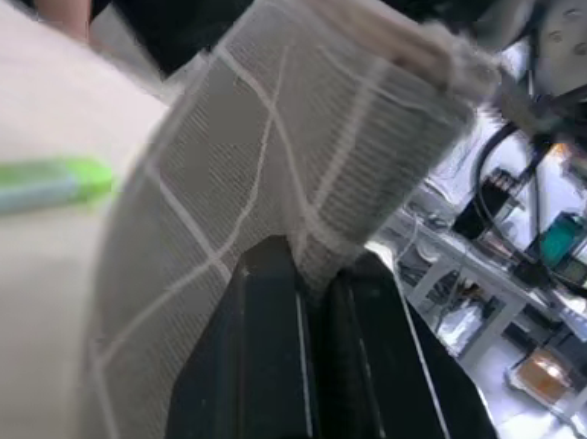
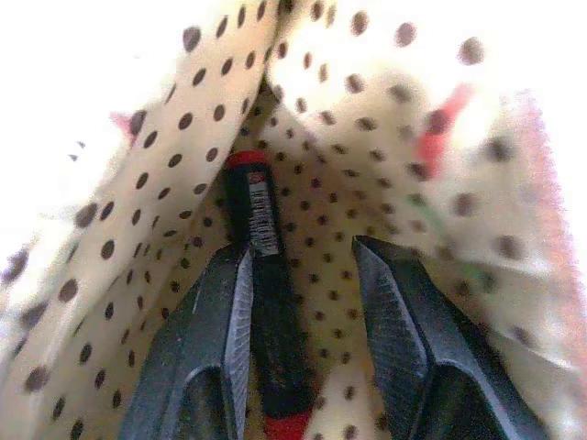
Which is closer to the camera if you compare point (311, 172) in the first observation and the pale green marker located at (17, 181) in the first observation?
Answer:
Point (311, 172) in the first observation.
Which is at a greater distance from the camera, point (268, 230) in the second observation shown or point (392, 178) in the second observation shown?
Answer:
Point (268, 230) in the second observation shown.
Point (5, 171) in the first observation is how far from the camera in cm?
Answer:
Around 26.7 centimeters.
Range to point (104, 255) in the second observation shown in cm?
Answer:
Around 6.9 centimeters.
